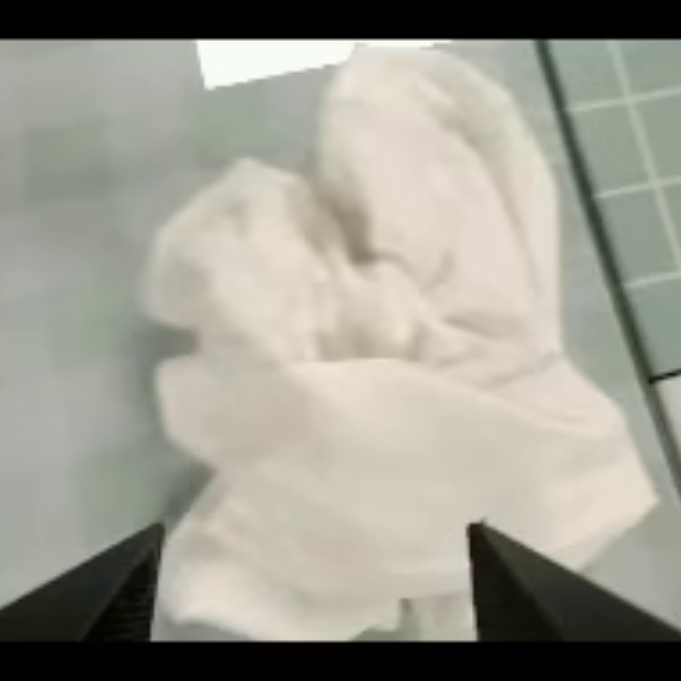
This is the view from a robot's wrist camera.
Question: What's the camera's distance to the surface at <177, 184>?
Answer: About 0.416 metres.

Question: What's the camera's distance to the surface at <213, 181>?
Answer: About 0.417 metres.

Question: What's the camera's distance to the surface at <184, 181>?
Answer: About 0.417 metres.

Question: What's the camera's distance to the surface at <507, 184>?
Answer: About 0.387 metres.

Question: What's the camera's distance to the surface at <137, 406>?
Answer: About 0.381 metres.

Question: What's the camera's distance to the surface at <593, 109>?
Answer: About 0.464 metres.

